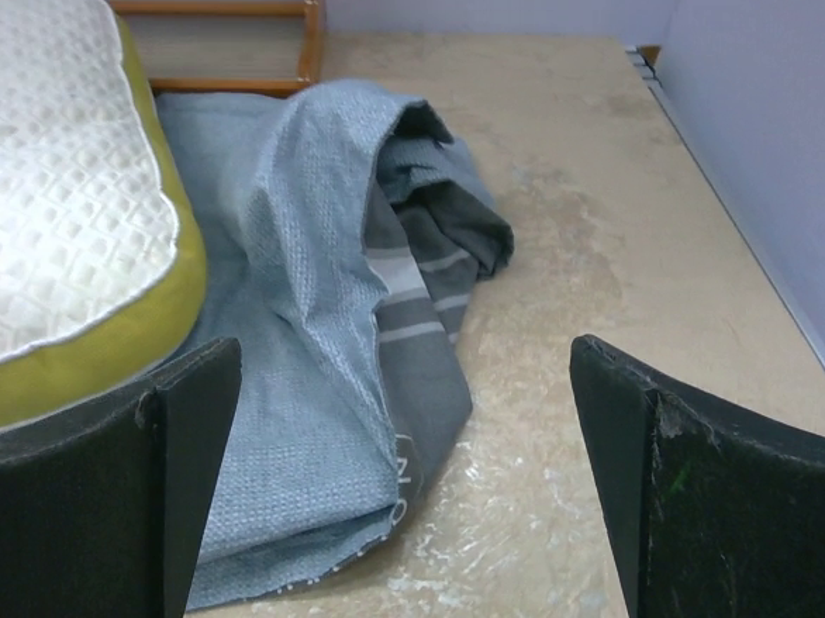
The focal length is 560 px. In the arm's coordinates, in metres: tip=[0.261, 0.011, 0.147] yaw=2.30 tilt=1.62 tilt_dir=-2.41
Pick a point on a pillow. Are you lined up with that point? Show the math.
Pillow: pixel (79, 255)
Spot straight below the gripper: (402, 504)
Offset right in the image ≈ -0.144 m
Offset up in the image ≈ 0.085 m
Image right, in the arm's axes = (cos(yaw), sin(yaw)) = (cos(2.30), sin(2.30)) = (-0.666, 0.746)
Image up, in the arm's axes = (-sin(yaw), cos(yaw)) = (-0.746, -0.666)
Move = offset right × image right + offset up × image up = -0.144 × (-0.666, 0.746) + 0.085 × (-0.746, -0.666) = (0.032, -0.164) m
Target = tip + move = (0.261, 0.011) + (0.032, -0.164) = (0.293, -0.153) m
Length of the move = √(0.032² + (-0.164)²) = 0.167 m
Lined up (within 0.02 m)? 0.167 ≥ 0.02, so no
